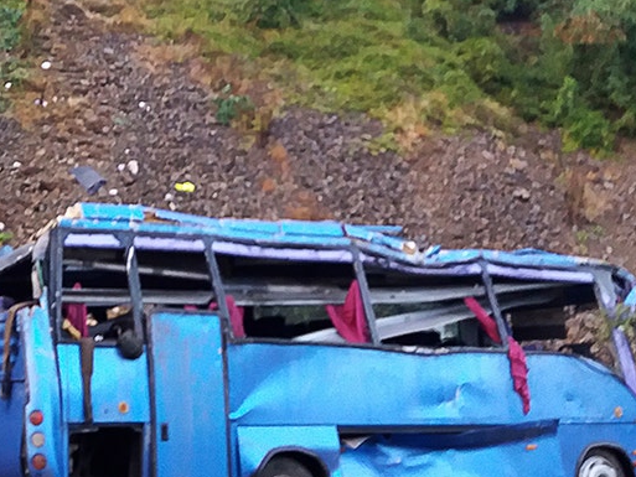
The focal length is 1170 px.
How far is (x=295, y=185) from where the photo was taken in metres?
17.2

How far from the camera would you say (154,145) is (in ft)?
54.4

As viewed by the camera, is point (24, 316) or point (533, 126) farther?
point (533, 126)

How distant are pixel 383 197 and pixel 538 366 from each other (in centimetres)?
786

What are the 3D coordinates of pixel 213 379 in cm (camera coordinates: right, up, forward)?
(-70, -95, 783)

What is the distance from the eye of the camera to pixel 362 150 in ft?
60.3

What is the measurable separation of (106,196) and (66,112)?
6.83 feet

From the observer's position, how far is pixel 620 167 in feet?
67.5

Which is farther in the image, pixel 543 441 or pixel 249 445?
pixel 543 441

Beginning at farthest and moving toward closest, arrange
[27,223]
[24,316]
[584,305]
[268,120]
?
[268,120]
[27,223]
[584,305]
[24,316]

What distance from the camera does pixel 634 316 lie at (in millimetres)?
11009

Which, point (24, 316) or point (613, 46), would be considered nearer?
point (24, 316)

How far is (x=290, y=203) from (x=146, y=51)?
4.07 m

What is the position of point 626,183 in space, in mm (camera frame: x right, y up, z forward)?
(5020, 902, 20098)

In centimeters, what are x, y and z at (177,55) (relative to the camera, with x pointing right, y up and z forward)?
(-229, 301, 1898)

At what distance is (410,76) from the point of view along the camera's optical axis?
21.0 metres

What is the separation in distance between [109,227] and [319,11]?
15558mm

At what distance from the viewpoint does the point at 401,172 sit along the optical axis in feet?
59.9

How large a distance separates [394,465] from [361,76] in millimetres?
12436

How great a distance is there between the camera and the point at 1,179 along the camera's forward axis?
15005 millimetres

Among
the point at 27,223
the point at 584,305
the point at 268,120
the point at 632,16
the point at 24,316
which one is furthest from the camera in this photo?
the point at 632,16

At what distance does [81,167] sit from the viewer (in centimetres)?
1468

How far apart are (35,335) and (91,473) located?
1.23 metres
